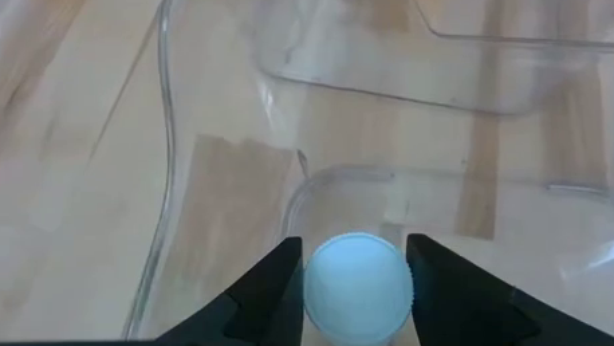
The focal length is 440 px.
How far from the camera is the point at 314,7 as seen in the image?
8.92 inches

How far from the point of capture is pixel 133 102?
0.21 metres

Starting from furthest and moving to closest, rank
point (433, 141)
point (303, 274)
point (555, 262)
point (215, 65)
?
point (215, 65)
point (433, 141)
point (555, 262)
point (303, 274)

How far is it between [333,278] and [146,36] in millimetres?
182

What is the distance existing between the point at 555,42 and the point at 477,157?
2.99 inches

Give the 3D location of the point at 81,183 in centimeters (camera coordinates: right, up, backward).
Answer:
(-10.1, -0.5, -19.4)

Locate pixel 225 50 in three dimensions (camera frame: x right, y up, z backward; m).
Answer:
(-0.041, 0.061, -0.219)

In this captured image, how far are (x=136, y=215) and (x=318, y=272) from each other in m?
0.11

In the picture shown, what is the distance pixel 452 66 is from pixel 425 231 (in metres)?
0.08

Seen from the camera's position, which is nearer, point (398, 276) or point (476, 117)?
point (398, 276)

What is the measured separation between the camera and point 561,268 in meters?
0.16

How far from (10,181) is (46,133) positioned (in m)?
0.03

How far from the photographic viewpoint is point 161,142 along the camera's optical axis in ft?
0.66

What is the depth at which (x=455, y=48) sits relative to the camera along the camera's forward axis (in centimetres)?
20.9

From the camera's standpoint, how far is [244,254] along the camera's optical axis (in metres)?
0.17

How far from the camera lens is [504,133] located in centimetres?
18.8

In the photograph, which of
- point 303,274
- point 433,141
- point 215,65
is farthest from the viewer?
point 215,65

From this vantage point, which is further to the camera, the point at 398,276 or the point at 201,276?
the point at 201,276

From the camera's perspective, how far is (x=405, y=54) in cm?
21.0

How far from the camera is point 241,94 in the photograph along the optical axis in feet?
0.68

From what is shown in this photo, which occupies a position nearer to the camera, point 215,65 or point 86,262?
point 86,262

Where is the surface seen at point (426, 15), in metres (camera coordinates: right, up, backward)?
(0.061, 0.079, -0.219)

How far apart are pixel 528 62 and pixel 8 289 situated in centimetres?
24.8
